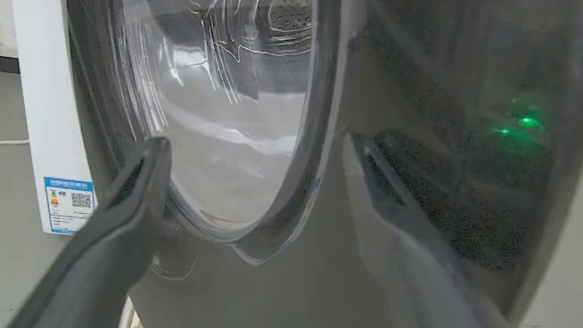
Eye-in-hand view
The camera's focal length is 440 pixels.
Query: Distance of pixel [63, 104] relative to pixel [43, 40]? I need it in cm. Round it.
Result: About 9 cm, straight-line.
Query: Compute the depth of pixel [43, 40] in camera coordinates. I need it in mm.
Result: Roughly 472 mm from the viewpoint.
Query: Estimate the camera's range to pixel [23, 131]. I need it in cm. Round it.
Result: 88 cm or so.
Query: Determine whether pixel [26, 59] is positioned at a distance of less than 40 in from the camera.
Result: Yes
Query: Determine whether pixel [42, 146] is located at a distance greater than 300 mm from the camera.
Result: Yes
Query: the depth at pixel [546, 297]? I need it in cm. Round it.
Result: Looks like 80 cm.
